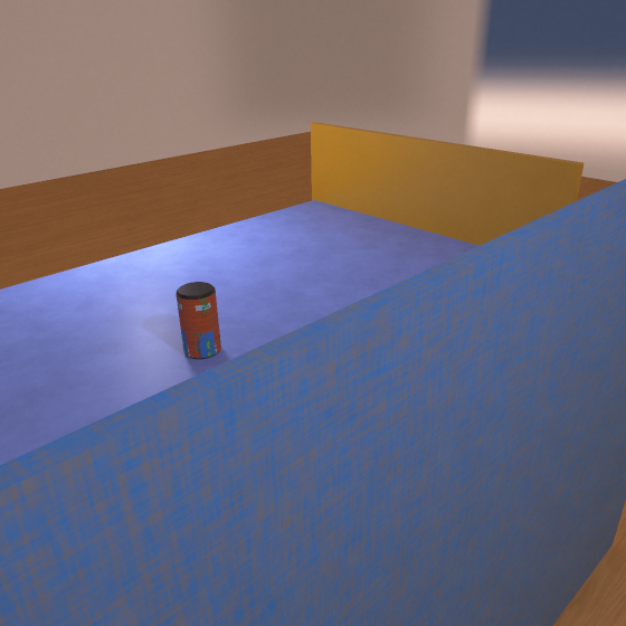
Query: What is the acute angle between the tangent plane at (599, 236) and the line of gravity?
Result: 0°.
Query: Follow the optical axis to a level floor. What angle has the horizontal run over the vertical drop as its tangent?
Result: 63°.
